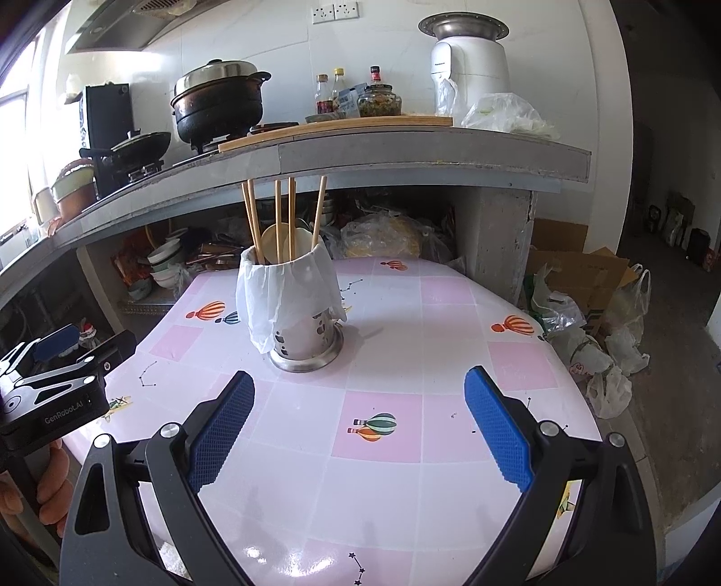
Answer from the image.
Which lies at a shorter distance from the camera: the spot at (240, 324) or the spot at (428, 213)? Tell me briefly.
The spot at (240, 324), by the look of it.
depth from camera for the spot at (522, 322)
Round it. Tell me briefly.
Approximately 43 cm.
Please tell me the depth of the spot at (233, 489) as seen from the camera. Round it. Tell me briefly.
I'd say 22 cm.
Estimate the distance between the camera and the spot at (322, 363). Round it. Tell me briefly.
Roughly 38 cm from the viewpoint.
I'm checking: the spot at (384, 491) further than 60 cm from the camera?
nope
